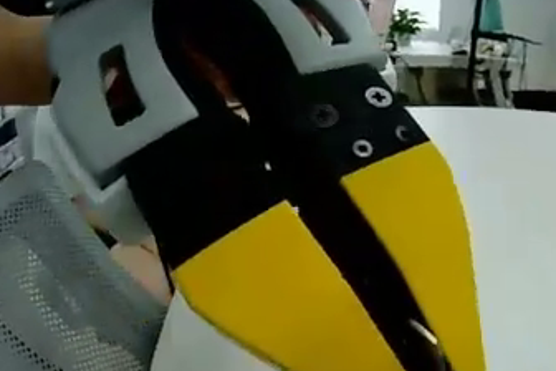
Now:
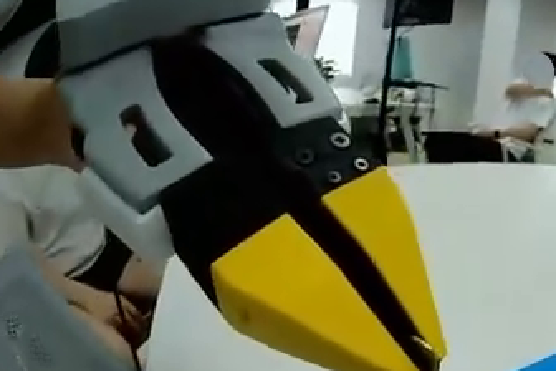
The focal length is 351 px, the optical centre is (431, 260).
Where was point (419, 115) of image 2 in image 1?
[509, 69]
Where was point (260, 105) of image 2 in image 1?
moved
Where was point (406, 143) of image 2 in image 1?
[495, 98]
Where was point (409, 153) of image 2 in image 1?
[498, 107]
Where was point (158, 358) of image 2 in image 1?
hidden
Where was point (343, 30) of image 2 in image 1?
out of view
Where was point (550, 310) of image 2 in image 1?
out of view
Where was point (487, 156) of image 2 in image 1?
out of view
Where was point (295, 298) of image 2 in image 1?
moved
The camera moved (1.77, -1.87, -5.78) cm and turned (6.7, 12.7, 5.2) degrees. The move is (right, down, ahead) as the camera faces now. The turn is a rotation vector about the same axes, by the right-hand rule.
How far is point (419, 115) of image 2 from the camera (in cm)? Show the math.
In image 1: (509, 69)
Lens distortion: too large to triangulate
Depth: about 206.8 cm
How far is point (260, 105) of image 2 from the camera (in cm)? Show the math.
In image 1: it moved, so can't triangulate
Depth: about 7.9 cm
